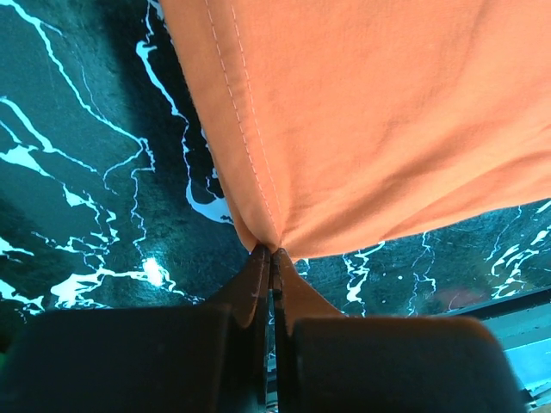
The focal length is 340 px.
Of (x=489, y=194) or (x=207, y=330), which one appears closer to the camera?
(x=207, y=330)

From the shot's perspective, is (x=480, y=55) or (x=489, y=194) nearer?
(x=480, y=55)

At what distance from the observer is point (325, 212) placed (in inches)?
5.48

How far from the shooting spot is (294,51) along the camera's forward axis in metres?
0.093

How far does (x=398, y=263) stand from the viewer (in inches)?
7.78

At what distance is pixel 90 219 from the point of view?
123mm

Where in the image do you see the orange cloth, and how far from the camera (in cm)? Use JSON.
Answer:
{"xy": [370, 120], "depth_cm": 11.4}

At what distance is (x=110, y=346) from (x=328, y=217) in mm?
117

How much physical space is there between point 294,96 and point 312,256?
8.2cm

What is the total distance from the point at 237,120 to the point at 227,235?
0.059 meters

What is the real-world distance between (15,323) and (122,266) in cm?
6.6

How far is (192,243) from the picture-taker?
5.73 inches

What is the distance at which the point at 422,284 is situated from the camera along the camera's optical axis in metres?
0.226

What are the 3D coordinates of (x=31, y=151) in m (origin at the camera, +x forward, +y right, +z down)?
(0.099, -0.073, -0.018)

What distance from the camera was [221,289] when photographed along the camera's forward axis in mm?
92

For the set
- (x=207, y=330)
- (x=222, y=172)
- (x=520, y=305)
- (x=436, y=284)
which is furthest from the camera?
(x=520, y=305)

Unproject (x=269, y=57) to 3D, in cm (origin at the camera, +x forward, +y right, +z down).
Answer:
(9.2, -0.2, -4.2)

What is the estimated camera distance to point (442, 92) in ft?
0.367
